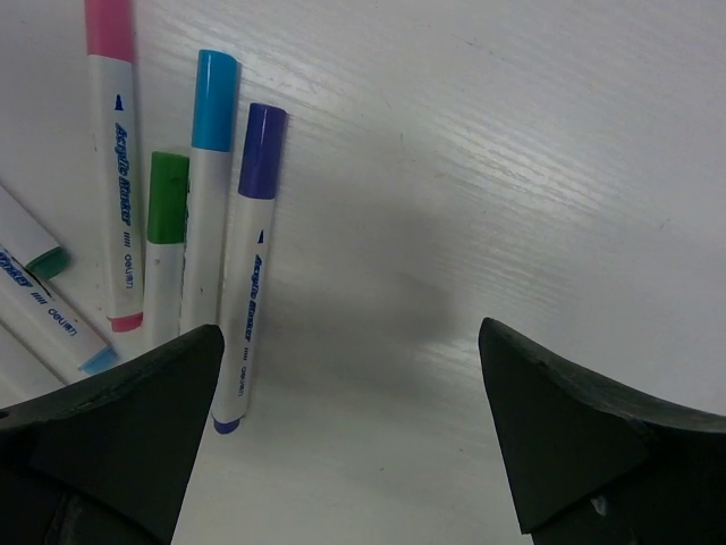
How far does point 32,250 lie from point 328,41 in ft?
0.410

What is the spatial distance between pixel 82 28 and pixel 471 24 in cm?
12.6

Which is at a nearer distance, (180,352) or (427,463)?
(180,352)

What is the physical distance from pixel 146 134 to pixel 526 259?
5.61 inches

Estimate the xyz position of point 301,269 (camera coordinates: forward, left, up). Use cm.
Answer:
(16.6, 2.4, 0.2)

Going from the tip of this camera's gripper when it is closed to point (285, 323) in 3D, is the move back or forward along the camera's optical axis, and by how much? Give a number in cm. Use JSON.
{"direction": "forward", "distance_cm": 2.2}

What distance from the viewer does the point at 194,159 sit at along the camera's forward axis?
0.148m

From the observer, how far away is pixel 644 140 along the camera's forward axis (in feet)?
0.520

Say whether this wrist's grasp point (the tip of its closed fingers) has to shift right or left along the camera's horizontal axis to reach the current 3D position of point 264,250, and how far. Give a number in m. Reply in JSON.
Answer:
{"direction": "left", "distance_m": 0.031}

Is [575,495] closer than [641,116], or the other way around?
[575,495]

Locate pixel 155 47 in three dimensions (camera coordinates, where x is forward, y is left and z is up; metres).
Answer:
(0.145, 0.068, 0.075)

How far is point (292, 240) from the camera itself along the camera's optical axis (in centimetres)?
16.3

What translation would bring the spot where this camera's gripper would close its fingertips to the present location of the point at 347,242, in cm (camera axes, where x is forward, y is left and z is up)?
(1.5, 0.1, 3.1)

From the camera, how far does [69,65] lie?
14.5 centimetres

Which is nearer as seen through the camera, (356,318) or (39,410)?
(39,410)

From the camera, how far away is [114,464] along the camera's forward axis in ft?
0.284

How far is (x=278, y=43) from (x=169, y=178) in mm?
57

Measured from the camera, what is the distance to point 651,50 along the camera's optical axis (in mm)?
151

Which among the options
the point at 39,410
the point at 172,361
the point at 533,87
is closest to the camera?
the point at 39,410

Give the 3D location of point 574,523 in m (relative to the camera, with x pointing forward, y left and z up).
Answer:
(0.084, -0.040, -0.047)

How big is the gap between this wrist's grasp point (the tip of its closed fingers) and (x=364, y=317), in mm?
23

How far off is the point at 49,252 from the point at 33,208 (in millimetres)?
17

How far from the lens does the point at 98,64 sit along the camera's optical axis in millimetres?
139

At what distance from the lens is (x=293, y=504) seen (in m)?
0.193

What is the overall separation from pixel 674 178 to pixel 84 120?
209 mm

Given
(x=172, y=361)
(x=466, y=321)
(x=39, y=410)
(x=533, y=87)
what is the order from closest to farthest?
(x=39, y=410) < (x=172, y=361) < (x=533, y=87) < (x=466, y=321)

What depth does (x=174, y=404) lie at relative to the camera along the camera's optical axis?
11.3 centimetres
